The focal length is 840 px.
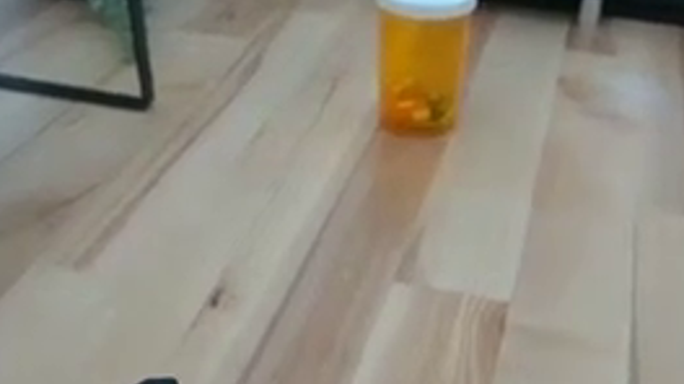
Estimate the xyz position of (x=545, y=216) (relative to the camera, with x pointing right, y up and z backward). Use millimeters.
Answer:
(86, -11, -349)

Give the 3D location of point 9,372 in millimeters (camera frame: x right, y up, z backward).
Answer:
(-107, -58, -270)

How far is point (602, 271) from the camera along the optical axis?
0.32 m

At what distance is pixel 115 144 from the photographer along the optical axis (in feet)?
1.29

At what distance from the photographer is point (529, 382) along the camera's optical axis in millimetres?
269

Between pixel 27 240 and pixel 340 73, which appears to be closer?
pixel 27 240

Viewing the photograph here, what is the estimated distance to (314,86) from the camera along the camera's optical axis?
0.44 meters

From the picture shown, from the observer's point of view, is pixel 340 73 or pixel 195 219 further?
pixel 340 73

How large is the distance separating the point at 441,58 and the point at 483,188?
63 mm

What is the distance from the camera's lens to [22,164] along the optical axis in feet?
1.24

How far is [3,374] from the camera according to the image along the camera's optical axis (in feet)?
0.89

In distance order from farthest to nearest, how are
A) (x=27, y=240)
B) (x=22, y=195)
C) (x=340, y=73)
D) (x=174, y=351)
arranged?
(x=340, y=73) → (x=22, y=195) → (x=27, y=240) → (x=174, y=351)

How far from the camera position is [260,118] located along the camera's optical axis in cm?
41.6

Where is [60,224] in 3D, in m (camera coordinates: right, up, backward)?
(-0.112, -0.014, -0.340)

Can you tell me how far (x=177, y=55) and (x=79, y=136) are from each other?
3.76 inches

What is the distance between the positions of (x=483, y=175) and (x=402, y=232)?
5.9cm

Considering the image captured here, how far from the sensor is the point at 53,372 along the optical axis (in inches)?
10.66

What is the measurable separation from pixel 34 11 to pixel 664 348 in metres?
0.41

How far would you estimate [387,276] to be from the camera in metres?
0.32

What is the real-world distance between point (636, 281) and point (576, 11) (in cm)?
26.7

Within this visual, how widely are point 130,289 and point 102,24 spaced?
0.24 m

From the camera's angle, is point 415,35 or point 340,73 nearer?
point 415,35

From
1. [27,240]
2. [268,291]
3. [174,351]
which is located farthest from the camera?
[27,240]
